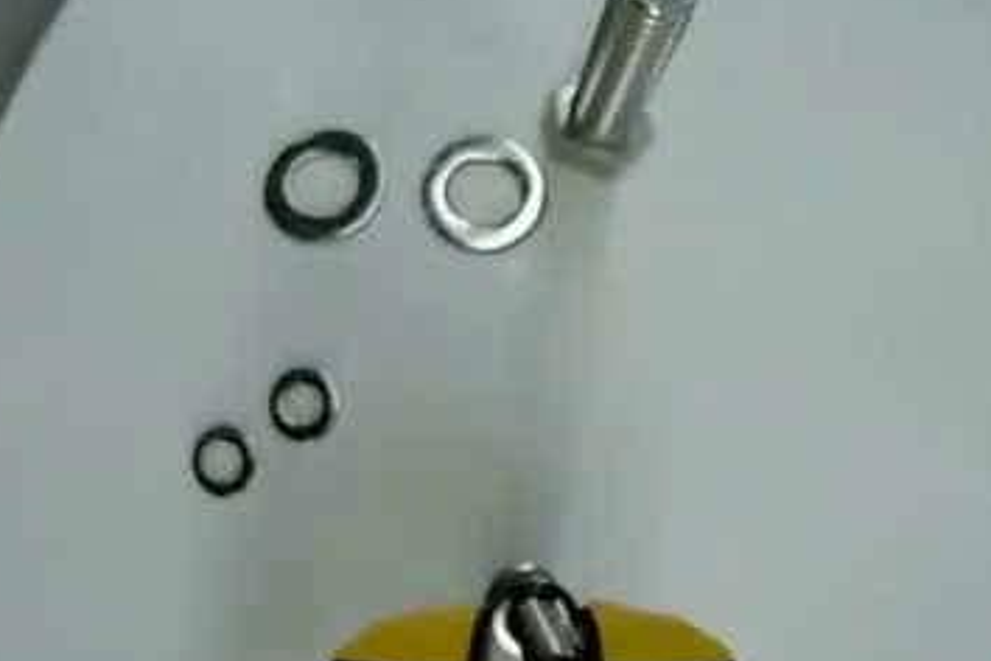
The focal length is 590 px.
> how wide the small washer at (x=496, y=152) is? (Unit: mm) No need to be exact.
approximately 34 mm
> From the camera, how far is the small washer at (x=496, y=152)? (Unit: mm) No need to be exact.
approximately 164 mm
